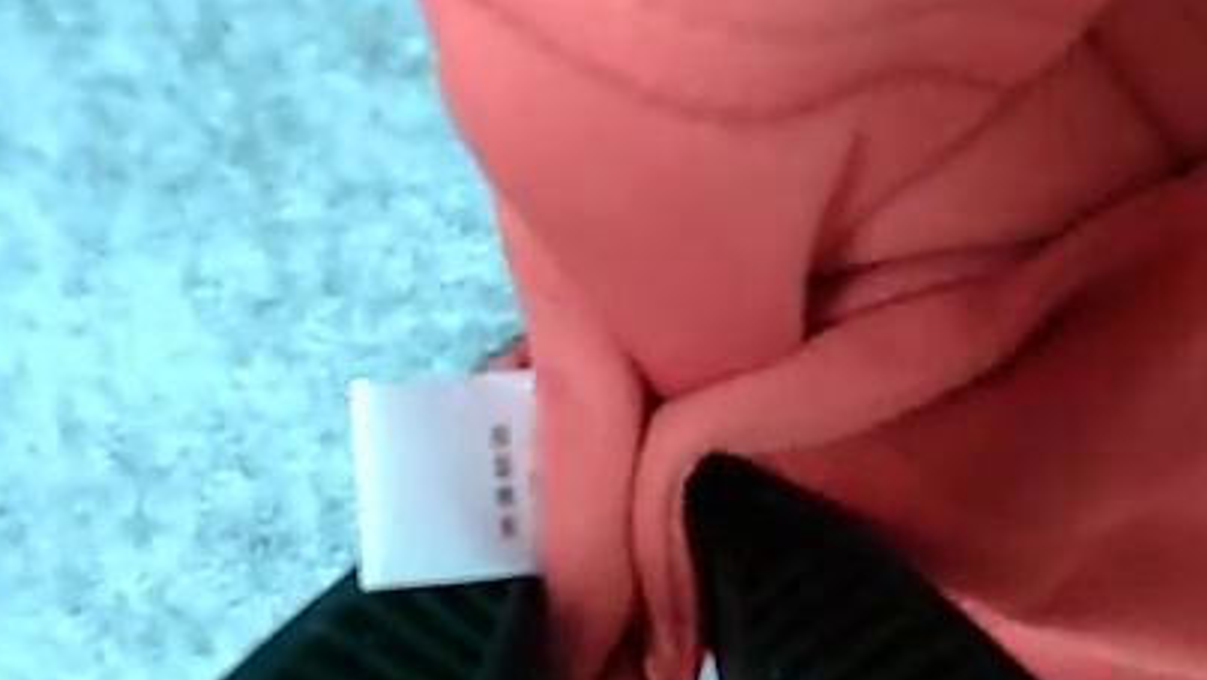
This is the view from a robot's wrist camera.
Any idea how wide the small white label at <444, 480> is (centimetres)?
1.4 cm
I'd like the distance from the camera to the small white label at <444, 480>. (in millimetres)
110 mm
